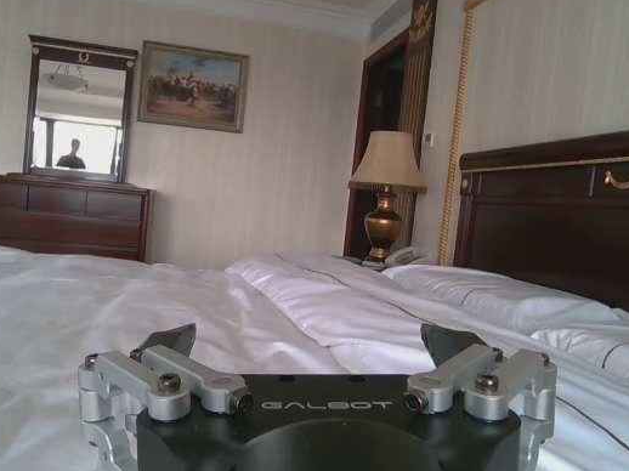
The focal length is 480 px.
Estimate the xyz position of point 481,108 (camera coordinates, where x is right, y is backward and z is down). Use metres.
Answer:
(0.783, -2.264, -0.600)

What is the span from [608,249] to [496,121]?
0.85 m

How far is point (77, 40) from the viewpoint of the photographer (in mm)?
3333

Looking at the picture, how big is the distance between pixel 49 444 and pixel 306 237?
11.354ft

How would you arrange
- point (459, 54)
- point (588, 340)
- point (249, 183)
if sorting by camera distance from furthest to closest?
1. point (249, 183)
2. point (459, 54)
3. point (588, 340)

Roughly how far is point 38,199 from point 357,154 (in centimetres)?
235.4

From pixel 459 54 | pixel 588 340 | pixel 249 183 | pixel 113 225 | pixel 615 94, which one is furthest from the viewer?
pixel 249 183

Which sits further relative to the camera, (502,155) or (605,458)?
(502,155)

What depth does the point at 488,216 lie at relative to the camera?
2.08m

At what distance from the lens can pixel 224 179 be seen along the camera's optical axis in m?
3.71

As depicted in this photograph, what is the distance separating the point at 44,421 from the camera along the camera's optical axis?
1.703 feet

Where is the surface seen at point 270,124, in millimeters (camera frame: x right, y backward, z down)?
(-357, -3766, -891)

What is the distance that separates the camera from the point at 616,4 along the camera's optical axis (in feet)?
5.19

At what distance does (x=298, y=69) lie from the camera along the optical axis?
3.78 metres

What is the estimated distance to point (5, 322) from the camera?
0.81m

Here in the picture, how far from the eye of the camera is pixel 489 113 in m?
2.20

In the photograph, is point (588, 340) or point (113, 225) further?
point (113, 225)

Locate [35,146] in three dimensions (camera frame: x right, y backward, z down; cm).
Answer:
(-201.4, -328.9, -64.7)

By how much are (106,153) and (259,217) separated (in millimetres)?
1256

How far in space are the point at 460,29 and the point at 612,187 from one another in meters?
1.37

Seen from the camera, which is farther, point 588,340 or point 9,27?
point 9,27

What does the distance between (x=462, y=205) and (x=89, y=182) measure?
2.32 metres

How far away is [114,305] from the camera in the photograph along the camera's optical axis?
38.84 inches
